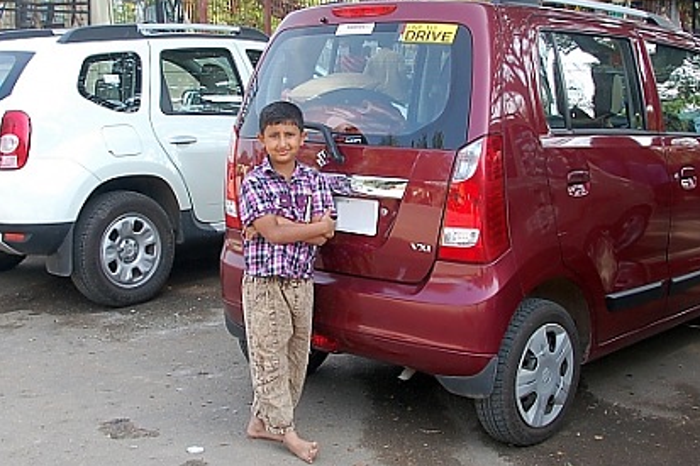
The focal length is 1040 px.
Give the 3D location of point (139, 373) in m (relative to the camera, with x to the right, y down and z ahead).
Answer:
(-1.09, 0.73, 5.40)

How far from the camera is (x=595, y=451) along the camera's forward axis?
4.37 metres

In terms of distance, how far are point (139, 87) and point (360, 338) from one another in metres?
3.27

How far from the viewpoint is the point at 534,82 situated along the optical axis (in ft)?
13.8

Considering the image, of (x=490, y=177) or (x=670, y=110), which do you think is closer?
(x=490, y=177)

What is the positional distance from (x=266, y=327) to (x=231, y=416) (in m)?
0.77

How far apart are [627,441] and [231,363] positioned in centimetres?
211

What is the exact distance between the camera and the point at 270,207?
4038 mm

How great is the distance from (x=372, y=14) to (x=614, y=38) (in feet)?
3.94

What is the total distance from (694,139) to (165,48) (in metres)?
3.60

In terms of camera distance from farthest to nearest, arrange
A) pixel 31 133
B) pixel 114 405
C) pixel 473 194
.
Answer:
pixel 31 133 > pixel 114 405 > pixel 473 194

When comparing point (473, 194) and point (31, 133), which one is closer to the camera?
point (473, 194)

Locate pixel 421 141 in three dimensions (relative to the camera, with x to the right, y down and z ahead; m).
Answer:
(0.28, -0.36, 4.07)

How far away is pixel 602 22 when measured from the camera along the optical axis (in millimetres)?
4768

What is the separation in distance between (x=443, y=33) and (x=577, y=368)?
1581 mm

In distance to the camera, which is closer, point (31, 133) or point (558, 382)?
point (558, 382)

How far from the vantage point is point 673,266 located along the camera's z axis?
16.5 feet

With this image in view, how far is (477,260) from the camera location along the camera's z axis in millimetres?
3959

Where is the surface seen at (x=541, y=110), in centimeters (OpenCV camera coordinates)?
(78, -50, 423)

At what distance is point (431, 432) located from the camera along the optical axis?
4.56 m

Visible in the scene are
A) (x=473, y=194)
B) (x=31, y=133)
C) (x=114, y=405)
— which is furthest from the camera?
(x=31, y=133)

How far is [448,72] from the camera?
4.09m

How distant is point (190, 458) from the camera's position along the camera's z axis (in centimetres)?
429
